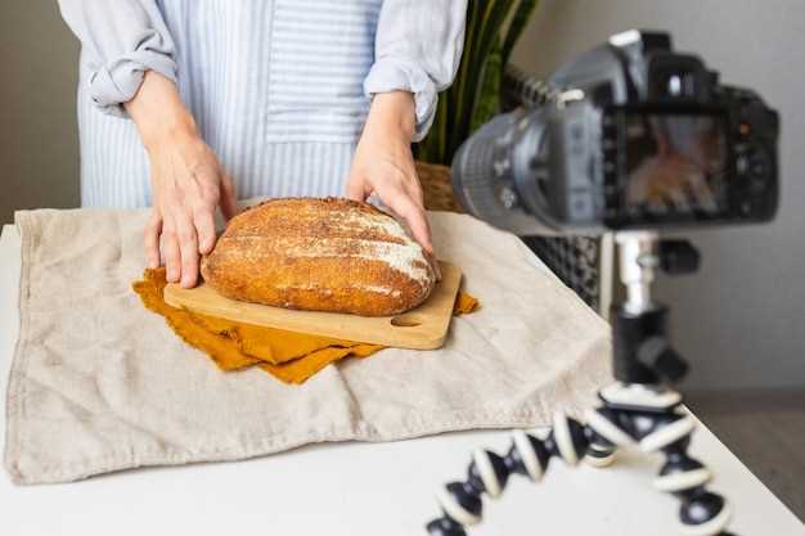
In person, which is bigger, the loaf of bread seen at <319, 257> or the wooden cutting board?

the wooden cutting board

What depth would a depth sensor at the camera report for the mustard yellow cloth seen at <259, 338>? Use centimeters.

144 centimetres

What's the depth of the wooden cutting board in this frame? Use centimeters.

147 centimetres

